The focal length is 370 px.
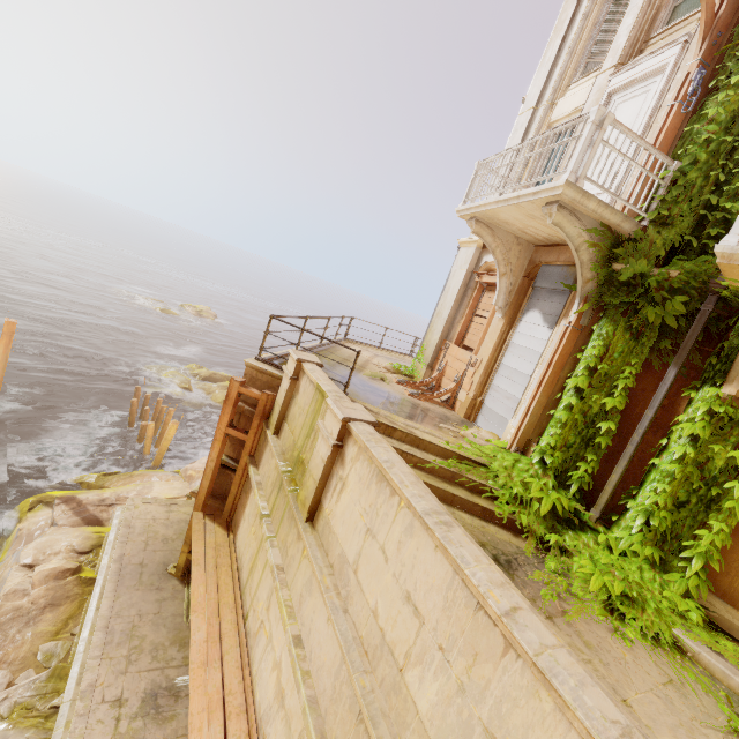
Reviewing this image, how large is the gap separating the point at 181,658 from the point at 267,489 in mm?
3553

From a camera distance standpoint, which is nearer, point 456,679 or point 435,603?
point 456,679

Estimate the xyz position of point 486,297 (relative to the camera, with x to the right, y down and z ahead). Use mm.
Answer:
(3340, -2057, 10531)

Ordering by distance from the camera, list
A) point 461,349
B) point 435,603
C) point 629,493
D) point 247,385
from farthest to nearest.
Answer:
point 461,349, point 247,385, point 629,493, point 435,603

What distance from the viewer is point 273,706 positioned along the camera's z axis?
4.39 metres

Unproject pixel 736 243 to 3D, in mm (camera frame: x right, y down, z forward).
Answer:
(4132, -1425, 4164)

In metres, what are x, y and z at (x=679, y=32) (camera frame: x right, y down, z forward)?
(5.97, -6.48, 7.12)

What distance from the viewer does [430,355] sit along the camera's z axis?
1177 cm

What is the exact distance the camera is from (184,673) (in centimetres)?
644

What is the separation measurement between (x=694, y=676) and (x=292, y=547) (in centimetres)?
483

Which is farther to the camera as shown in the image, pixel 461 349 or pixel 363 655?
pixel 461 349

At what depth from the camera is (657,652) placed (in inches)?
169

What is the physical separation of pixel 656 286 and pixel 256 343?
4659cm

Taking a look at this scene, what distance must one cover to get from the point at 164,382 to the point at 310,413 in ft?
74.8

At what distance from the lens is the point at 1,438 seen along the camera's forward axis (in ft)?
51.4

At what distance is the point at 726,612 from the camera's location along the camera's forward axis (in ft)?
16.6

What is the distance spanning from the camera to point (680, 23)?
23.5ft

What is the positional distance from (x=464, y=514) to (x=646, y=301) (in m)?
4.48

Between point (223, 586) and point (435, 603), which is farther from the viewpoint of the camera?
point (223, 586)

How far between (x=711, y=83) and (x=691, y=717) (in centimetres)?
850

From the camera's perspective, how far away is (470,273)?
1127cm

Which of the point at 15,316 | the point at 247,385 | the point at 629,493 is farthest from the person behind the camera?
the point at 15,316

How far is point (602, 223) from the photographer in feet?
20.3
